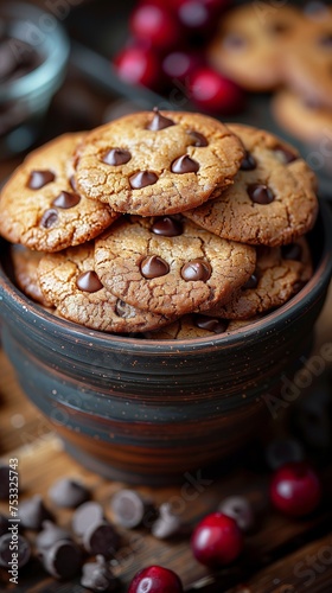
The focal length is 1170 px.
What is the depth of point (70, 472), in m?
0.413
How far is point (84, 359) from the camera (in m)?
0.350
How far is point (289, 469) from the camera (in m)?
0.400
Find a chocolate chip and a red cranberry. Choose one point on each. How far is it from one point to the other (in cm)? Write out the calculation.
Chocolate chip: at (131, 509), depth ≈ 39.2 cm
Red cranberry: at (295, 489), depth ≈ 39.1 cm
Gap in the image plane ≈ 5.6 cm
Depth gap = 39.2 - 39.1 = 0.1 cm
Total distance = sqrt(gap in the image plane^2 + depth gap^2) = sqrt(5.6^2 + 0.1^2) = 5.6 cm
